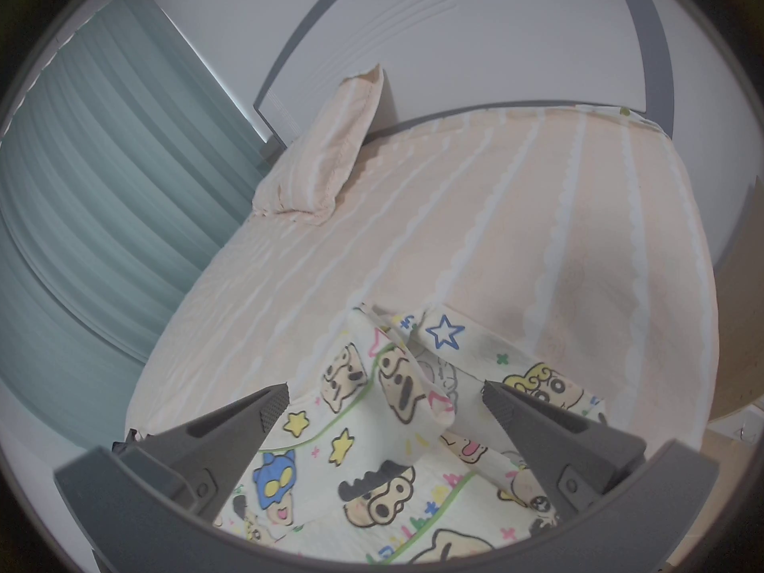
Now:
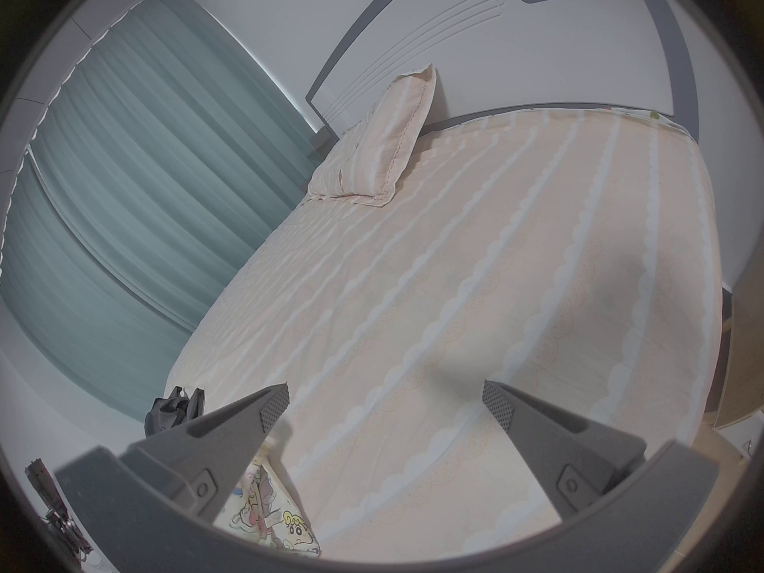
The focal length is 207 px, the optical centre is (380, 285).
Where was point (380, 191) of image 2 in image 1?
[320, 206]
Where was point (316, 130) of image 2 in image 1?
[266, 140]
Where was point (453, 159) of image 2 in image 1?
[399, 167]
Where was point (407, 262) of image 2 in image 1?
[341, 299]
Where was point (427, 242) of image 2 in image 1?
[364, 272]
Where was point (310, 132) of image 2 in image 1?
[260, 142]
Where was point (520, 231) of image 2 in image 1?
[477, 256]
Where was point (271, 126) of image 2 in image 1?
[218, 137]
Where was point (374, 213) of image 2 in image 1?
[311, 233]
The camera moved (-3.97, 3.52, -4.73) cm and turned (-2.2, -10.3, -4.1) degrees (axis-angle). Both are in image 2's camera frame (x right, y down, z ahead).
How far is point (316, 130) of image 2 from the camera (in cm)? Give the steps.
Match in image 1: (266, 140)
Lens distortion: too large to triangulate
Depth by eye ≈ 123.4 cm
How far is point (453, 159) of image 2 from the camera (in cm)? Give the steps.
Match in image 1: (399, 167)
Lens distortion: too large to triangulate
Depth by eye ≈ 38.4 cm
